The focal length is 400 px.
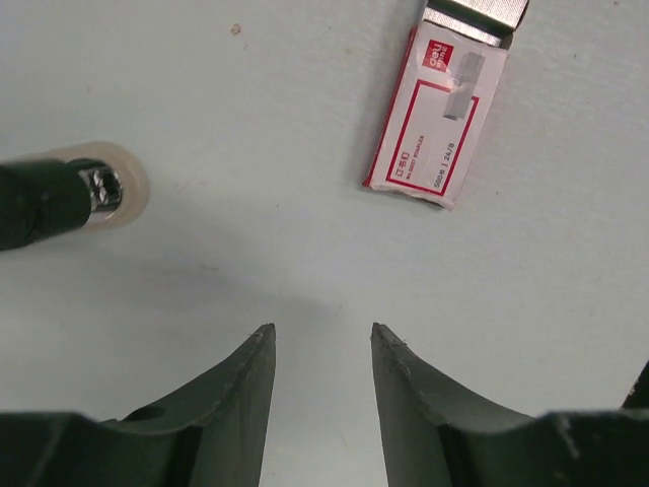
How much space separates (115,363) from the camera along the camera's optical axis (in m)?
0.205

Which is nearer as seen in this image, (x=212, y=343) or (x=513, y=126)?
(x=513, y=126)

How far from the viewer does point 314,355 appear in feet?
0.673

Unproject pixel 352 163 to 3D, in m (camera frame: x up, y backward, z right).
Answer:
(0.036, -0.173, 0.011)

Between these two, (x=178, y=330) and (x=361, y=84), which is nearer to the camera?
(x=361, y=84)

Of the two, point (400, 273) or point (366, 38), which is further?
point (400, 273)

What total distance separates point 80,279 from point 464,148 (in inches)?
7.33

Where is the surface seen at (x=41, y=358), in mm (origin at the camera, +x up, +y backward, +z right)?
(-58, -205, -150)

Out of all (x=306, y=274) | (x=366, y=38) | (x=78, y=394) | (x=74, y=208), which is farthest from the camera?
(x=78, y=394)

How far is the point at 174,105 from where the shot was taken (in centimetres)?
16.4

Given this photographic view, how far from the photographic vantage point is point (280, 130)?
0.168 meters

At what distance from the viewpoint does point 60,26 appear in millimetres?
153

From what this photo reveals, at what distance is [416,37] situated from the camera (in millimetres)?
148

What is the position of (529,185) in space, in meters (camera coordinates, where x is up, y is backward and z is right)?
(0.028, -0.177, 0.091)

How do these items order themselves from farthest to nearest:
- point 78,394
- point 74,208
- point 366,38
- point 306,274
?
point 78,394, point 306,274, point 366,38, point 74,208

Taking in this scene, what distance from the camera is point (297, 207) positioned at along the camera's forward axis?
179 millimetres

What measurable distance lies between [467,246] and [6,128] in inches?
8.22

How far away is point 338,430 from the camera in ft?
0.728

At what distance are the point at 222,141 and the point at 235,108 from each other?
0.049 ft

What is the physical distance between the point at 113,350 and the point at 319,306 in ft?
0.360

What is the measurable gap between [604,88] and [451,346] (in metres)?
0.135

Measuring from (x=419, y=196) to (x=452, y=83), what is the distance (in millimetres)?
45

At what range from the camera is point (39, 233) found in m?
0.128
